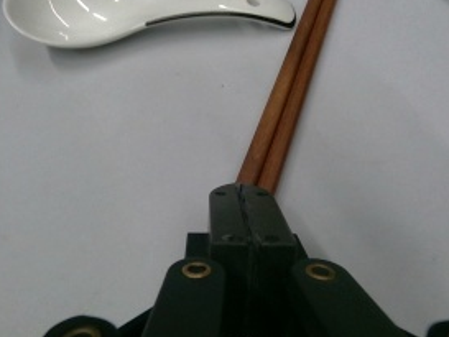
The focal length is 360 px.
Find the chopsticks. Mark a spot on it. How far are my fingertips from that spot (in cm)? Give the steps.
Where the fingertips would meet: pixel (230, 213), depth ≈ 11.2 cm
Chopsticks: pixel (290, 87), depth ≈ 14.6 cm
Forward = object depth - fingertip depth = 14.6 - 11.2 = 3.4 cm
Right of the fingertips ≈ 2.7 cm
Down from the fingertips ≈ -4.9 cm
Distance = √(forward² + right² + down²) = √(3.4² + 2.7² + (-4.9)²) = 6.5 cm
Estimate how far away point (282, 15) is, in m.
0.161
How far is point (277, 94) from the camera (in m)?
0.144
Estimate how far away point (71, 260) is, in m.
0.131
